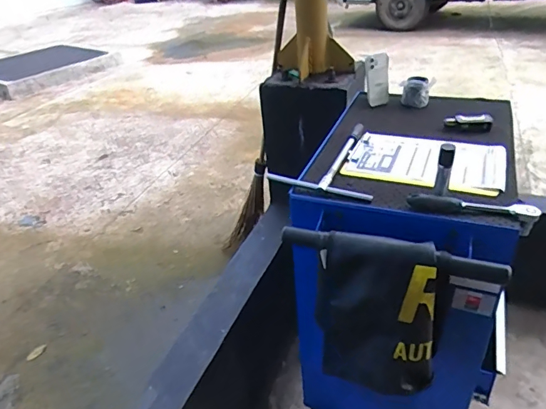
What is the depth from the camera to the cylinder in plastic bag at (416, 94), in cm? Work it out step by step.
Edges: (403, 82), (435, 82)
Real size across the view ~ 9.4 cm
Size in the image = 435 - 403 = 32 px
Focal length ~ 440 px
Depth = focal length * real size / size in the image = 440 * 9.4 / 32 = 129.2 cm
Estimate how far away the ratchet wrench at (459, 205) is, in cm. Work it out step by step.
Edges: (406, 200), (541, 214)
Real size across the view ~ 26.4 cm
Size in the image = sqrt((541 - 406)**2 + (214 - 200)**2) = 136 px
Depth = focal length * real size / size in the image = 440 * 26.4 / 136 = 85.4 cm
